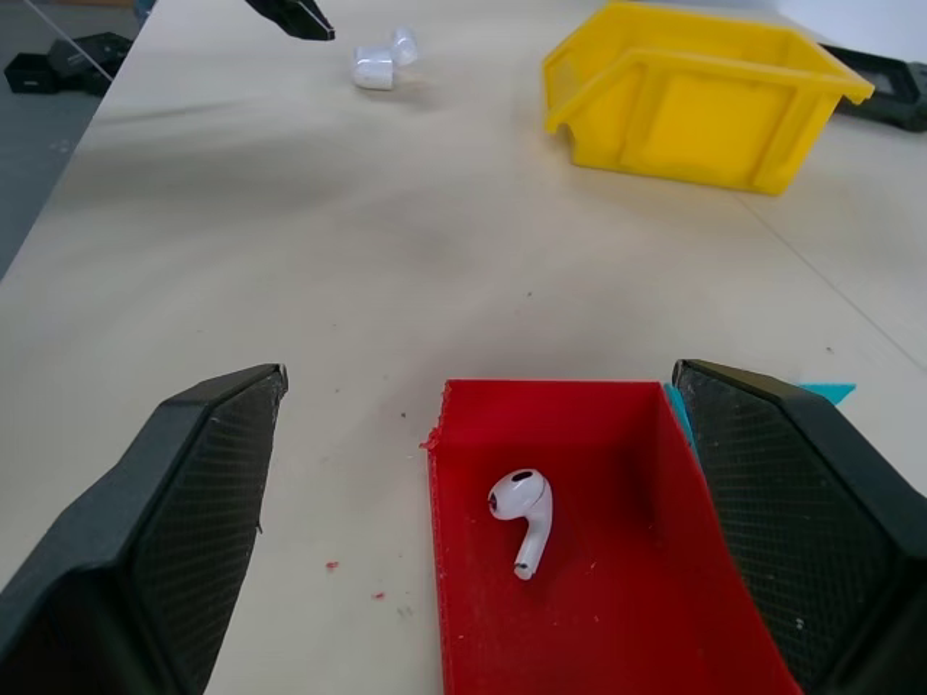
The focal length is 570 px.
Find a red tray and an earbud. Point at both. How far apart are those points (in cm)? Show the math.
Red tray: at (635, 607), depth ≈ 17.1 cm
Earbud: at (523, 493), depth ≈ 18.0 cm
Offset in the image plane ≈ 4.7 cm
Depth offset = 18.0 - 17.1 = 0.9 cm
Total distance = sqrt(offset in the image plane^2 + depth offset^2) = sqrt(4.7^2 + 0.9^2) = 4.8 cm
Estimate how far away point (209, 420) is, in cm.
7.2
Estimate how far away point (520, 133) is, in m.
0.41
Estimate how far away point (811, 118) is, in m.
0.35
